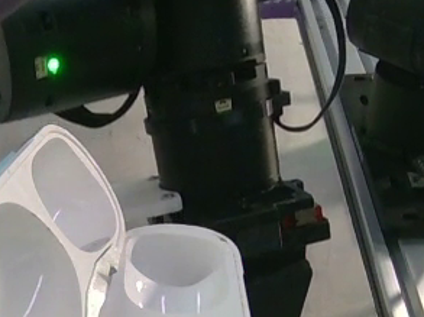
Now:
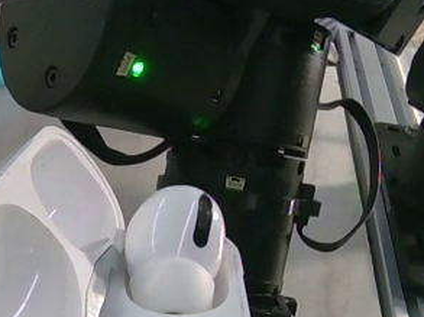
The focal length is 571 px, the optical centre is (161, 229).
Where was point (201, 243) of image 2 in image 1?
moved
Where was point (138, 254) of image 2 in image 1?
moved
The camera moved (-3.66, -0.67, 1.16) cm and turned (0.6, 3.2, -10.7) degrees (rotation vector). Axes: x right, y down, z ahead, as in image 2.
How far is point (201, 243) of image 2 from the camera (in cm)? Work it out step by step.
Same point in image 1: it moved, so can't triangulate
Depth ≈ 9.1 cm
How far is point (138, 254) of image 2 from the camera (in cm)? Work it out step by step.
Same point in image 1: it moved, so can't triangulate
Depth ≈ 9.1 cm
